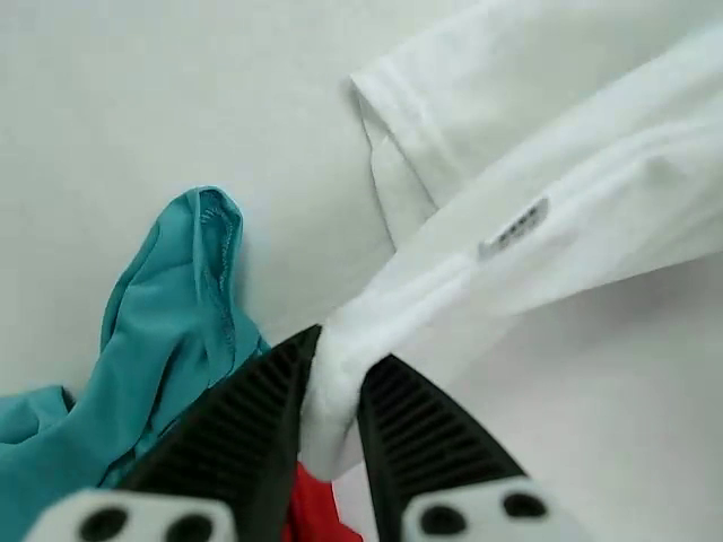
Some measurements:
Is the teal shirt located at [159, 340] nearer than 500 millimetres to the camera or not? Reply YES or NO. Answer: YES
Compare the spot at [269, 338] with the spot at [566, 81]: which one is closer to the camera? Answer: the spot at [566, 81]
what is distance of the spot at [332, 177] to the camera
Roughly is fine. Answer: 260 millimetres
Which lies at a shorter distance from the camera: the spot at [399, 150] or the spot at [44, 267]? Answer: the spot at [399, 150]
please estimate depth for the spot at [617, 375]
Roughly is fine. Answer: 241 millimetres
